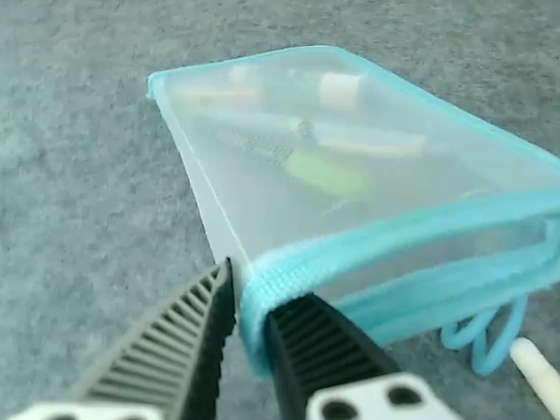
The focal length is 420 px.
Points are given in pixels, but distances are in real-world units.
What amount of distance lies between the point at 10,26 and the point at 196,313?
1.388 ft

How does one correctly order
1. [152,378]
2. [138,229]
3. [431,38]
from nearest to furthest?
[152,378], [138,229], [431,38]

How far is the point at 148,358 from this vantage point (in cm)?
8.9

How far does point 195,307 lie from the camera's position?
10.8 centimetres

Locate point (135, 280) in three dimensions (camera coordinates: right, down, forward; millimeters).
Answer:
(-88, 43, 258)

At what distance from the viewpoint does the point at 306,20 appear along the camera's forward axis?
0.407 meters

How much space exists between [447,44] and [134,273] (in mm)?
325

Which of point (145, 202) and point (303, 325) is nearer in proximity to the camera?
point (303, 325)

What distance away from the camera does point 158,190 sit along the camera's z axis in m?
0.293

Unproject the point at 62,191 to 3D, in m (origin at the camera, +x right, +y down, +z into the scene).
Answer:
(-0.152, -0.013, 0.296)

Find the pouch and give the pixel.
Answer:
(377, 194)

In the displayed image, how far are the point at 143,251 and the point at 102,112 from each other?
0.428 feet

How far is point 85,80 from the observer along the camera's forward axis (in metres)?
0.354

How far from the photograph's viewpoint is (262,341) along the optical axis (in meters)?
0.111

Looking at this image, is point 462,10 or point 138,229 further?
point 462,10

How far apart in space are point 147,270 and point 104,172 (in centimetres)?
8.8

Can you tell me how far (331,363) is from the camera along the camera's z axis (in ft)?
0.287

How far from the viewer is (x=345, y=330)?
0.322 ft
